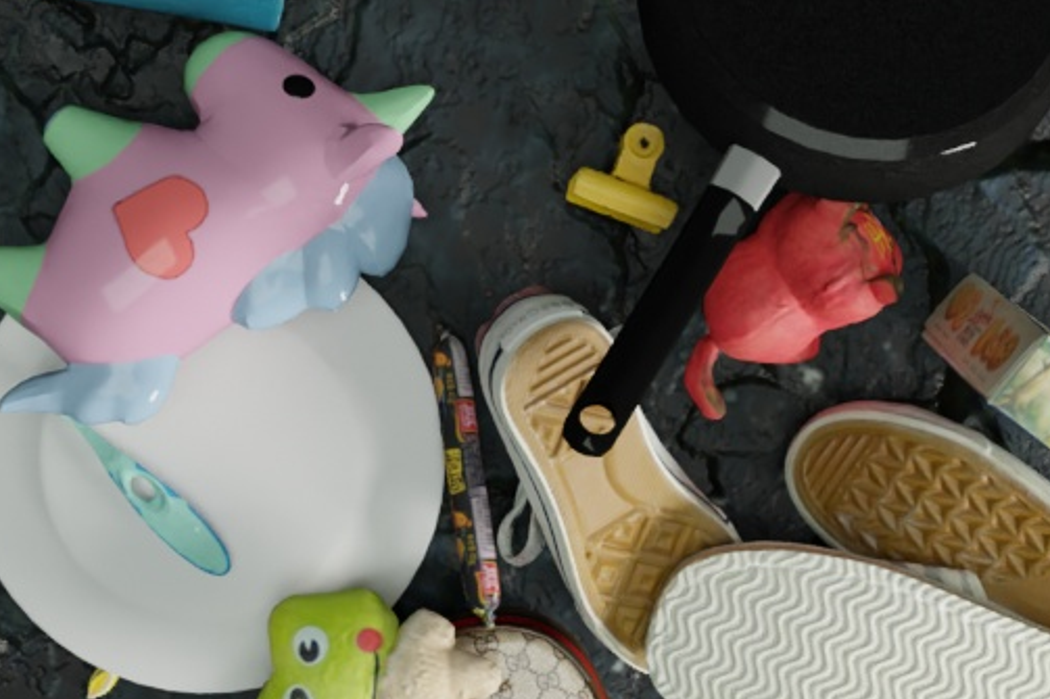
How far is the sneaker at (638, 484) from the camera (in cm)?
94.2
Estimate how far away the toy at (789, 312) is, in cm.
91.7
